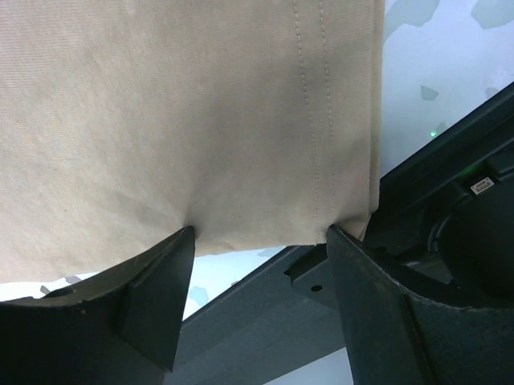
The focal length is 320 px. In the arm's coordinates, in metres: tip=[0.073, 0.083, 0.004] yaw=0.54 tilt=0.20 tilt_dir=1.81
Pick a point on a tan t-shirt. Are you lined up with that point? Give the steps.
Tan t-shirt: at (185, 112)
Where the gripper would land: (260, 235)
Offset right in the picture ≈ -0.026 m
Offset up in the picture ≈ 0.061 m
Picture right, in the arm's axes = (cos(yaw), sin(yaw)) = (cos(0.54), sin(0.54)) = (0.858, 0.514)
Picture up, in the arm's axes = (-sin(yaw), cos(yaw)) = (-0.514, 0.858)
Move = offset right × picture right + offset up × picture up = -0.026 × (0.858, 0.514) + 0.061 × (-0.514, 0.858) = (-0.054, 0.039) m
Goal = tip + move = (0.073, 0.083) + (-0.054, 0.039) = (0.019, 0.122) m
Length of the move = √((-0.054)² + 0.039²) = 0.067 m
Lined up (within 0.02 m)? 0.067 ≥ 0.02, so no
